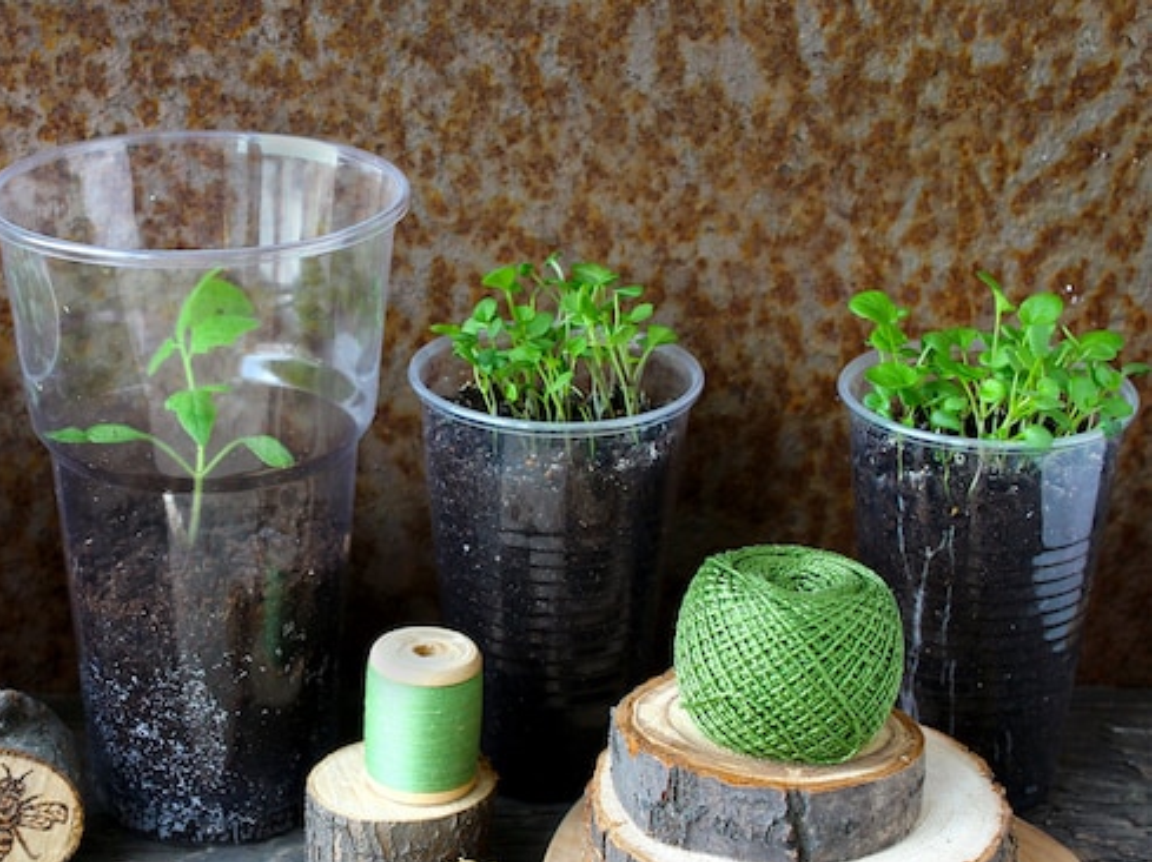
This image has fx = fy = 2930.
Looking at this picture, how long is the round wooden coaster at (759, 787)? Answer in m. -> approx. 0.070 m
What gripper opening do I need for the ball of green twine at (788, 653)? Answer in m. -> approx. 0.052 m
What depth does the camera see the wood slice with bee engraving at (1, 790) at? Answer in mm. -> approx. 707 mm
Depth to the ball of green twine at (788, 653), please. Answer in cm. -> approx. 65.7 cm
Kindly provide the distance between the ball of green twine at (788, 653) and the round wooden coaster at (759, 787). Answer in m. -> approx. 0.031 m
